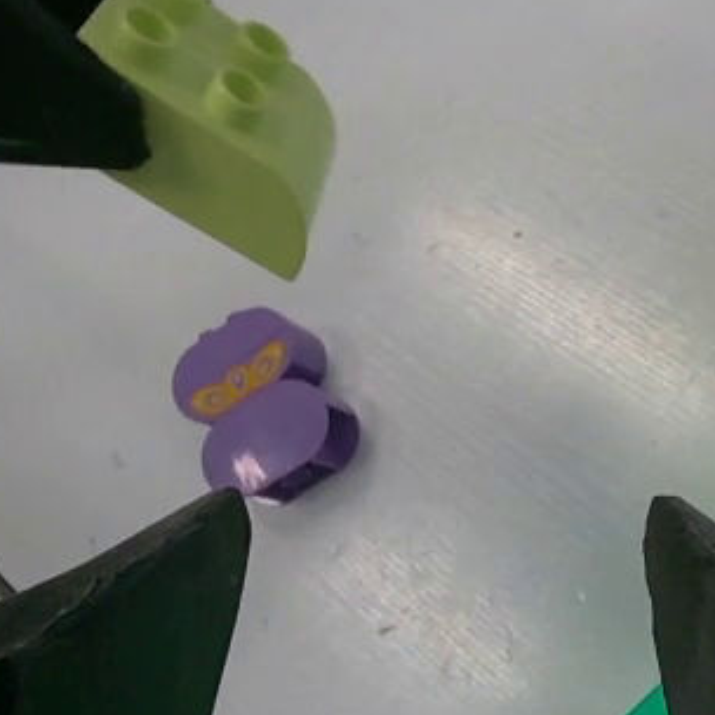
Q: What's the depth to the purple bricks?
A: Around 39.1cm.
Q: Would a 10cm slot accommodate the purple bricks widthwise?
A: Yep.
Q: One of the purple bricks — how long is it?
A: Around 6.6cm.
